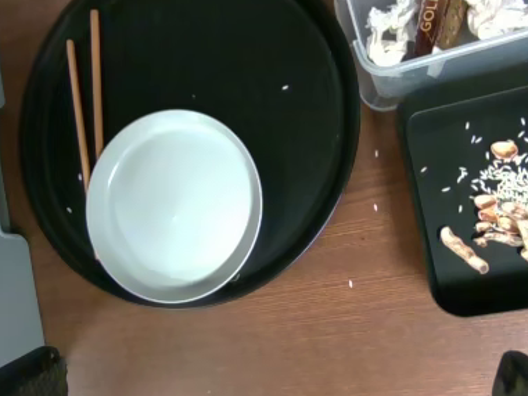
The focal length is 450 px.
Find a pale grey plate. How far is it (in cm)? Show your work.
Pixel: (175, 205)
Endpoints: (174, 110), (174, 303)
Apparent size = 303 − 110 = 193 px
True size ≈ 18.8 cm
Distance from the camera = focal length × true size / apparent size = 450 × 18.8 / 193 = 43.8 cm
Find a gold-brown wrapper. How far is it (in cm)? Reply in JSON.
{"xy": [435, 10], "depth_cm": 37.3}
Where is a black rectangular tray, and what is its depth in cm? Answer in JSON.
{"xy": [446, 168], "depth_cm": 39.6}
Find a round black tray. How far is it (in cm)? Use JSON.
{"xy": [226, 43], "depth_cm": 45.1}
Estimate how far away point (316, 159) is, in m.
0.421
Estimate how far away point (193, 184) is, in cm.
44.8
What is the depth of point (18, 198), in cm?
50.5
